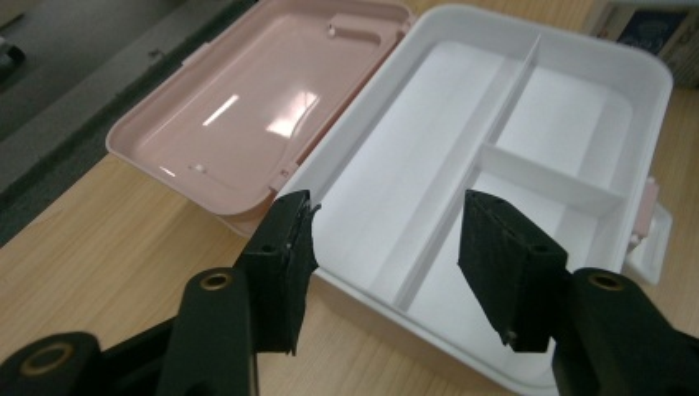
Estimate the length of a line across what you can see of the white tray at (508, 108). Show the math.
Actual span ~ 16.2 cm
Edges: (355, 102), (625, 246)
Span in the image = sqrt((625 - 355)**2 + (246 - 102)**2) = 306 px
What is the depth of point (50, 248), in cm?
33.3
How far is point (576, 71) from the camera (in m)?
0.243
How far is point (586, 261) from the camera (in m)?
0.184
